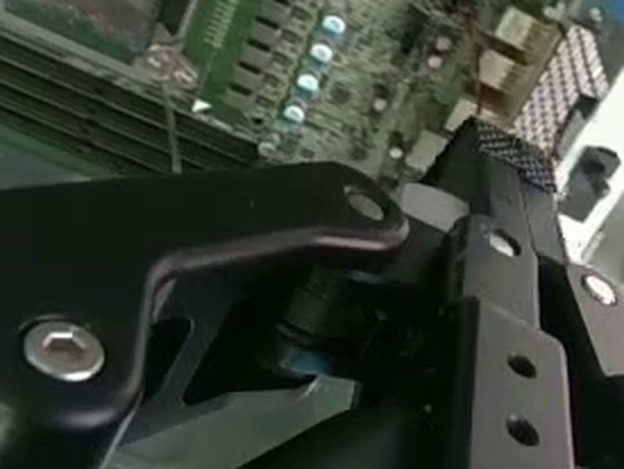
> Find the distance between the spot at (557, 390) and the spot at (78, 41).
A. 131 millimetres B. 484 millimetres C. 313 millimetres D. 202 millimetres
C
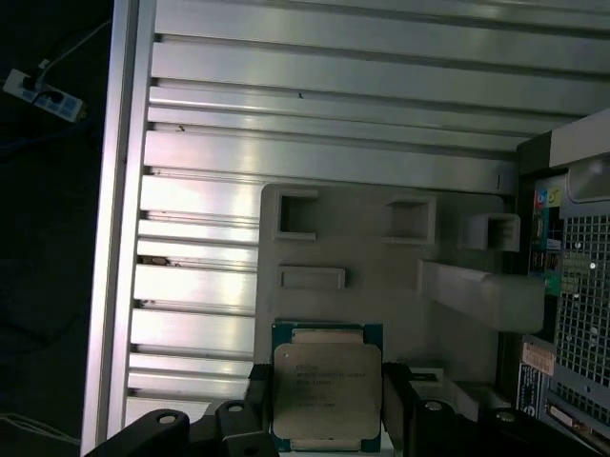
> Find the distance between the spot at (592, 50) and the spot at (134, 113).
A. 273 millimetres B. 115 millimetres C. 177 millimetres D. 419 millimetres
D
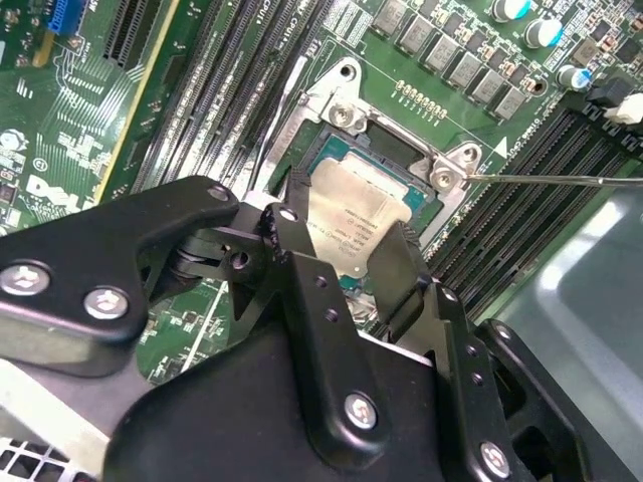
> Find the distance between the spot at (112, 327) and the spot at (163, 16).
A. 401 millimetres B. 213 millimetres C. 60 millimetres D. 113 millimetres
D
